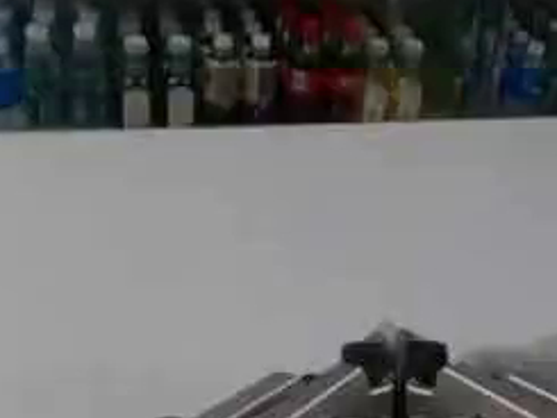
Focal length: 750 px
Prompt: For the surface at (519, 14) and the surface at (267, 71), which is farther from the camera? Answer in a sentence.
Response: My answer is the surface at (519, 14).

Prompt: Determine whether the surface at (203, 160) is positioned at a distance of less than 0.22 m from the camera.
Response: nope

Prompt: What distance is the surface at (289, 107) from the camera at? Tell me briefly.
Response: Close to 1.37 m.

Prompt: The surface at (289, 107) to the surface at (203, 160), how far? Tell me briefly.
Response: ~0.89 m

Prompt: How far off is the surface at (428, 53) from whoever took this picture? Answer in a sentence.
Response: I'd estimate 1.44 m.

